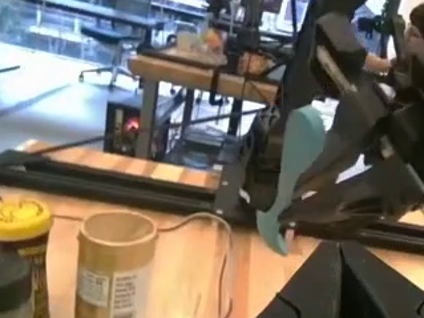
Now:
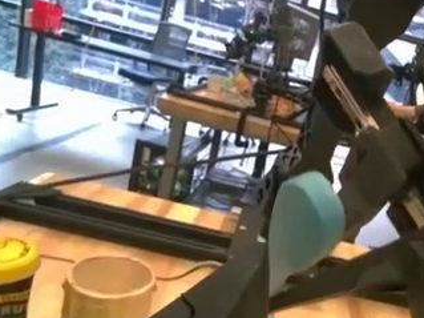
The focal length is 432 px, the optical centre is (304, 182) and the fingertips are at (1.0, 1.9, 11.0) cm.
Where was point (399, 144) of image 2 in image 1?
[371, 101]
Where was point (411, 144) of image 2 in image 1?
[380, 101]
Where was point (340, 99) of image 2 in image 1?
[328, 71]
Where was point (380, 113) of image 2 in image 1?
[359, 80]
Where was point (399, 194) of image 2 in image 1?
[374, 139]
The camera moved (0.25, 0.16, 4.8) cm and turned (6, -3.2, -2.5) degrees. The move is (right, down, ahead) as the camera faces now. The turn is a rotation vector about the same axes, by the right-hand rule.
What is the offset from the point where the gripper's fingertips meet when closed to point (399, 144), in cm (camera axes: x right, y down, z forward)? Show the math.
Match in image 1: (371, 101)
Lens distortion: small
Without the rotation = (371, 101) rotated by (-6, 3.2, 2.5) degrees = (397, 150)
Parallax in y = 150 − 144 = 6 px, too small to triangulate
Depth by eye ≈ 18.5 cm
Right of the camera = (x − centre x) × depth ÷ focal length = (399 − 304) × 18.5 ÷ 432 = 4.1 cm
Down from the camera = (y − centre y) × depth ÷ focal length = (144 − 182) × 18.5 ÷ 432 = -1.6 cm
From the fingertips = (right, down, depth) − fingertips = (4.1, -1.6, 18.5) − (1.0, 1.9, 11.0) = (3.1, -3.5, 7.5) cm
Between the fingers? no
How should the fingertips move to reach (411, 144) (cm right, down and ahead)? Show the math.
Match in image 1: (380, 101)
Lens distortion: small
Without the rotation = (380, 101) rotated by (-6, 3.2, 2.5) degrees = (406, 150)
Parallax in y = 150 − 144 = 6 px, too small to triangulate
Depth by eye ≈ 18.6 cm
Right of the camera = (x − centre x) × depth ÷ focal length = (411 − 304) × 18.6 ÷ 432 = 4.6 cm
Down from the camera = (y − centre y) × depth ÷ focal length = (144 − 182) × 18.6 ÷ 432 = -1.6 cm
From the fingertips = (right, down, depth) − fingertips = (4.6, -1.6, 18.6) − (1.0, 1.9, 11.0) = (3.6, -3.5, 7.6) cm
Between the fingers? no
